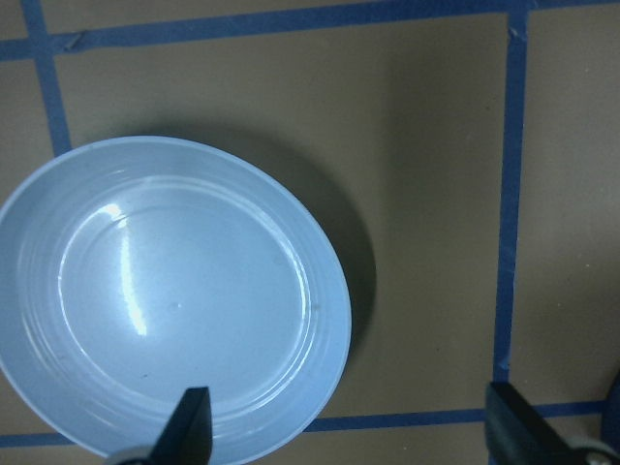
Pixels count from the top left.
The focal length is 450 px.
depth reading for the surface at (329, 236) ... 25.1 centimeters
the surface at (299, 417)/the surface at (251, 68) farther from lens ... The surface at (299, 417)
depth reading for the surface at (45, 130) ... 23.7 centimeters
